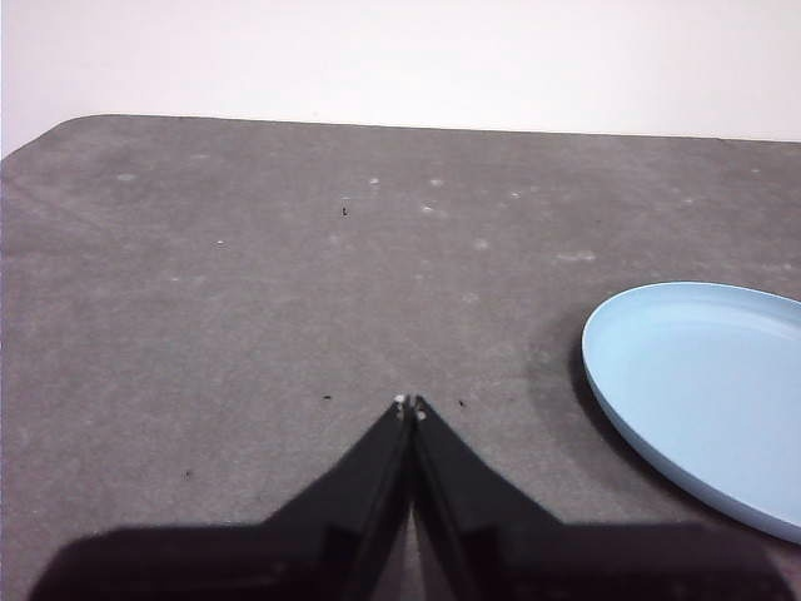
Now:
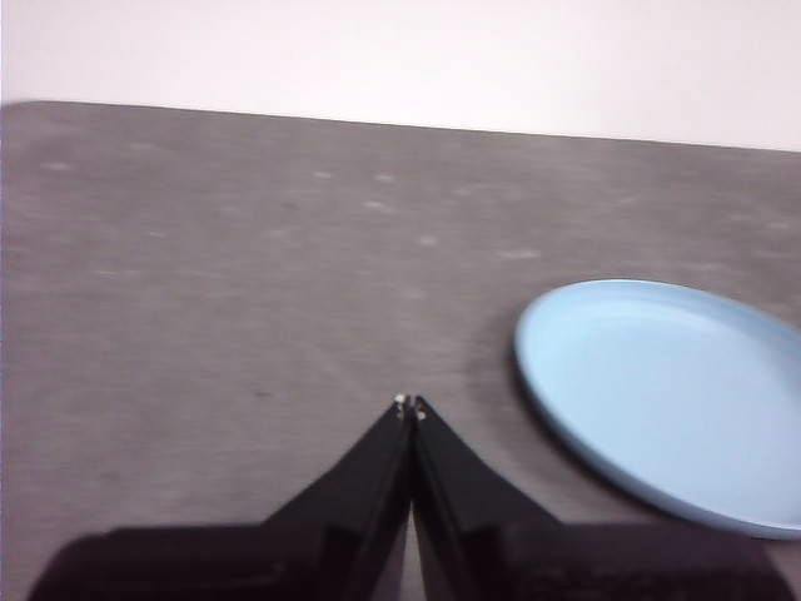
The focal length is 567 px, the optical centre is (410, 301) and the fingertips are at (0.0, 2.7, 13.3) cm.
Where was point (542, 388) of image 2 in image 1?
[603, 392]
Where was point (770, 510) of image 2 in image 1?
out of view
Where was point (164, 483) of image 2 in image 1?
[240, 483]
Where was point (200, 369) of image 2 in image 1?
[269, 372]
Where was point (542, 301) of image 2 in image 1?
[603, 304]
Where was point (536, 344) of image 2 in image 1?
[596, 348]
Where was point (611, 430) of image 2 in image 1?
[681, 437]
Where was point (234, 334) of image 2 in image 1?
[298, 338]
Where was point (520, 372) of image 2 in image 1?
[583, 377]
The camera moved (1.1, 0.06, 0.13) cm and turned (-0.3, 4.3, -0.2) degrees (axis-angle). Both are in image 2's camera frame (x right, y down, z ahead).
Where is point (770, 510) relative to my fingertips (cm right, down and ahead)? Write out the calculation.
In image 1: out of view, so can't triangulate
Depth by eye ≈ 27.1 cm
Right of the camera = (x − centre x) × depth / focal length = (770 − 410) × 27.1 / 567 = 17.2 cm
Down from the camera = (y − centre y) × depth / focal length = (510 − 301) × 27.1 / 567 = 10.0 cm
From the fingertips = (right, down, depth) − fingertips = (17.2, 10.0, 27.1) − (0.0, 2.7, 13.3) = (17.2, 7.3, 13.8) cm
If I closed now, would that point be between the fingertips? no
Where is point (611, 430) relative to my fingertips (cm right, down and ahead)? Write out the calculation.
In image 1: (681, 437)
Lens distortion: small
Corrected for the turn = (681, 437) rotated by (0.3, -4.3, 0.2) degrees = (630, 430)
Disparity in x = 630 − 611 = 19 px
Pixels from centre = 630 − 410 = 220 px
Depth = (focal length × move right − pixels from centre × move ahead) / disparity = (567 × 1.1 − 220 × 0.13) / 19 = (623.7 − 28.6) / 19 = 595.1 / 19 = 31.3 cm
Right of the camera = (x − centre x) × depth / focal length = (611 − 410) × 31.3 / 567 = 11.1 cm
Down from the camera = (y − centre y) × depth / focal length = (430 − 301) × 31.3 / 567 = 7.1 cm
From the fingertips = (right, down, depth) − fingertips = (11.1, 7.1, 31.3) − (0.0, 2.7, 13.3) = (11.1, 4.4, 18.0) cm
If I closed now, would that point be between the fingertips? no
